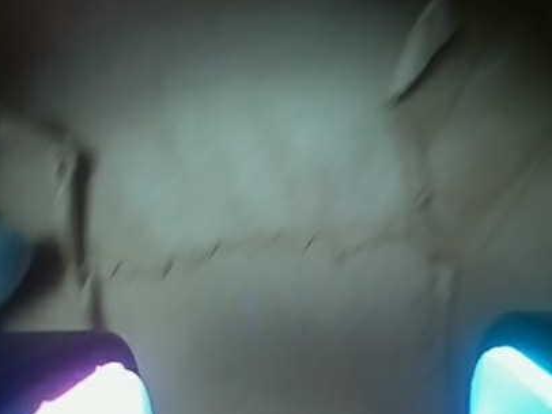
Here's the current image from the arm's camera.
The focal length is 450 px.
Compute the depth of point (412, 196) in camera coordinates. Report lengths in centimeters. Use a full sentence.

Point (412, 196) is at a depth of 12.6 cm.

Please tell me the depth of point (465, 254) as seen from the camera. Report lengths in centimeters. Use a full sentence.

From the viewpoint of this photo, point (465, 254) is 12.3 cm away.

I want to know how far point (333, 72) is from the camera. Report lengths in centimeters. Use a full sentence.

The camera sees point (333, 72) at a depth of 13.2 cm.

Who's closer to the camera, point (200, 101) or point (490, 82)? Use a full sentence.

When point (200, 101) and point (490, 82) are compared by distance to the camera, the closer is point (490, 82).

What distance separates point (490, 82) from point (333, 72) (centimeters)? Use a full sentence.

The actual distance between point (490, 82) and point (333, 72) is close to 4.4 cm.

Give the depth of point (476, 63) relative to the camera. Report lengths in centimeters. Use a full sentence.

From where the picture was taken, point (476, 63) is about 11.8 cm away.

